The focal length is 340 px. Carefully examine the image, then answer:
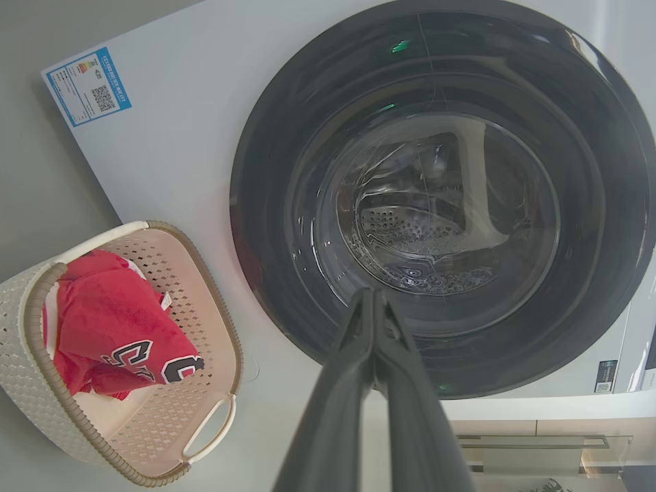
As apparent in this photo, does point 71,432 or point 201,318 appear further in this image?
point 201,318

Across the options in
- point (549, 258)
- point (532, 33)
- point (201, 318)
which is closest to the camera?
point (532, 33)

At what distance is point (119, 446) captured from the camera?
1.363ft

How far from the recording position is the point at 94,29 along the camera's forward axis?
37.1cm

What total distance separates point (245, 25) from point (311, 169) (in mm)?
147

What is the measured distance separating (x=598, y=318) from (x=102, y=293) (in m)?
0.502

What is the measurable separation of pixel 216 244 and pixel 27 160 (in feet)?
0.746

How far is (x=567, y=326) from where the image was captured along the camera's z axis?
0.344 metres

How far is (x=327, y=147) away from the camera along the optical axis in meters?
0.344

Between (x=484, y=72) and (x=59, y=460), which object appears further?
(x=59, y=460)

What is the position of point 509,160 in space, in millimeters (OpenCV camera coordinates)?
(192, -90, 329)

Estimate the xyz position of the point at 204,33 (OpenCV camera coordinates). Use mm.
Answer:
(-119, -205, 326)

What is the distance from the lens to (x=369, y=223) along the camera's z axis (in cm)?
41.4

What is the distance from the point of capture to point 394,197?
39.1 centimetres

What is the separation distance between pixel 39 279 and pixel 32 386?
0.089m

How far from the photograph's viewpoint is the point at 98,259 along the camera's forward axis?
35.0 centimetres

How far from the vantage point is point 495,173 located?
34.3 centimetres

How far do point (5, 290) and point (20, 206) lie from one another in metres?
0.122

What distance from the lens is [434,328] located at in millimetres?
434

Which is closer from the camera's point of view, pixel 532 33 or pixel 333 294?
pixel 532 33

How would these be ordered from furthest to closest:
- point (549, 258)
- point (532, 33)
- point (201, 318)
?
point (201, 318)
point (549, 258)
point (532, 33)

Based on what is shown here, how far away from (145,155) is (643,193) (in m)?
0.530

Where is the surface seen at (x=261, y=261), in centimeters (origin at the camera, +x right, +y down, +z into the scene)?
(-7.6, 1.9, 40.2)
